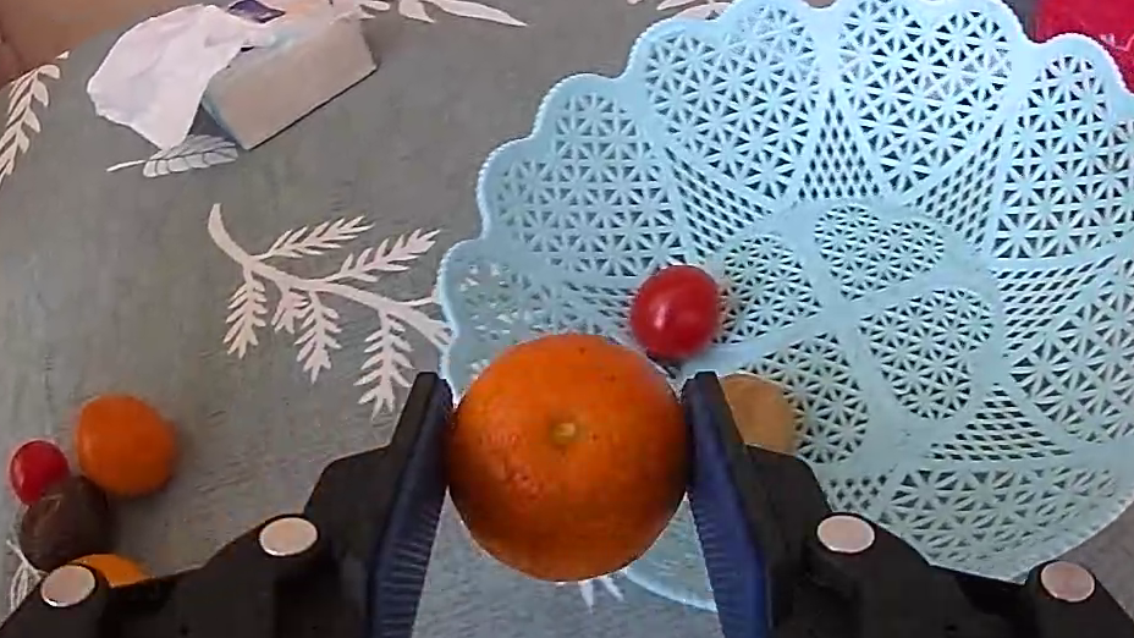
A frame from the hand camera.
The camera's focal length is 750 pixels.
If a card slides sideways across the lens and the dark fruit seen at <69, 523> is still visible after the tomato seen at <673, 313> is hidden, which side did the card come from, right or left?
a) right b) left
a) right
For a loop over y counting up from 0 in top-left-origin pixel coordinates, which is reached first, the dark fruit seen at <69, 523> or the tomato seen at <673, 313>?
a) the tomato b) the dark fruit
a) the tomato
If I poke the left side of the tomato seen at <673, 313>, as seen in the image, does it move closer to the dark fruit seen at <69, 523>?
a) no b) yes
a) no
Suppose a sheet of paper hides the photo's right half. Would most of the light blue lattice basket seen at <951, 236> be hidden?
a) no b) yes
b) yes
